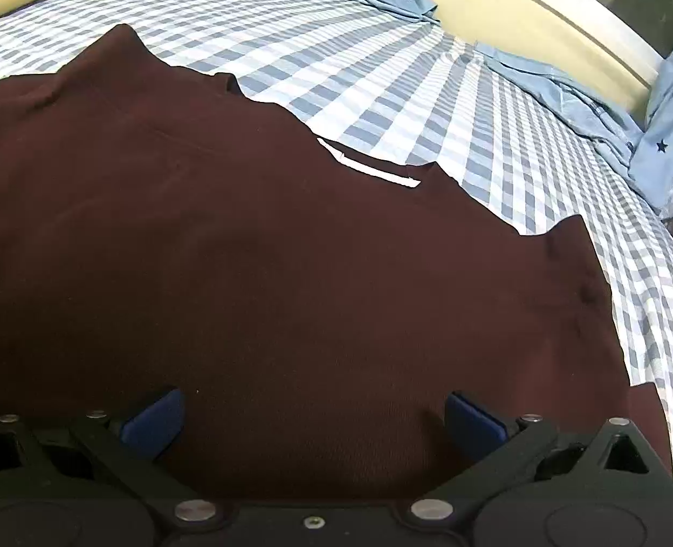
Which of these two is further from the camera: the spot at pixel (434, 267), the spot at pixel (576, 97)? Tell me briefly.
It's the spot at pixel (576, 97).
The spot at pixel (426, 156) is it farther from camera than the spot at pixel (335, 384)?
yep
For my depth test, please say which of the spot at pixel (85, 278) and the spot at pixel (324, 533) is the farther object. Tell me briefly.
The more distant is the spot at pixel (85, 278).
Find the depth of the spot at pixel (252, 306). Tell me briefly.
It's 193 millimetres away.
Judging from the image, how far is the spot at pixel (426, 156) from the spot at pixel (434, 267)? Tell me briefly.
178 millimetres or so.
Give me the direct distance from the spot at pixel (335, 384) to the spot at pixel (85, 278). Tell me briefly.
It's about 132 millimetres.
